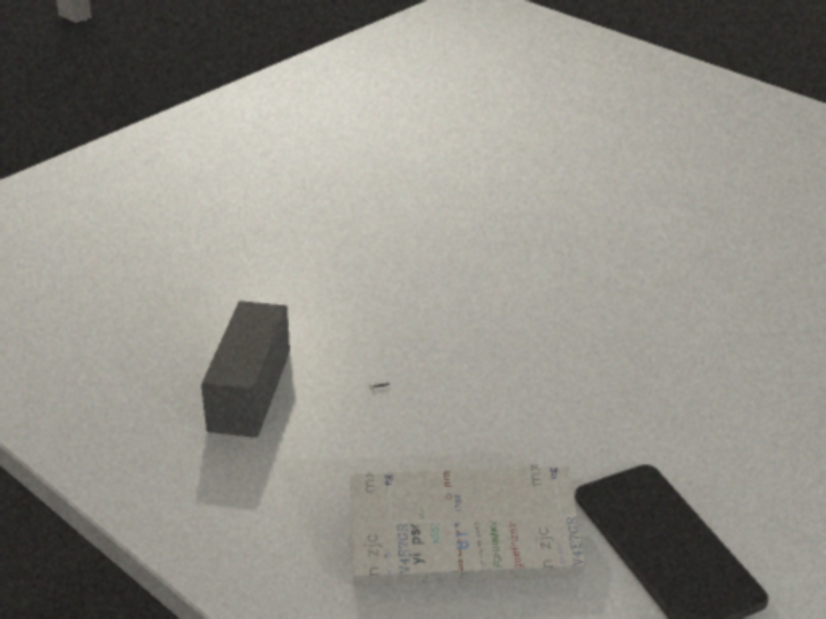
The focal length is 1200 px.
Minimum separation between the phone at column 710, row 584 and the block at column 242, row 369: 0.256m
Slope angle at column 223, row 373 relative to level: 0°
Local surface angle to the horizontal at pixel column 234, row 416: 90°
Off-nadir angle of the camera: 53°
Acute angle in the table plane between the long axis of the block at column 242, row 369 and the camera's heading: 8°
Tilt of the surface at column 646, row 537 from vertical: 90°
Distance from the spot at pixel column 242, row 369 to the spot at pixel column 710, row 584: 0.391m
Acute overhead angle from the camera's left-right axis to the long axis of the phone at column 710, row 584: 65°
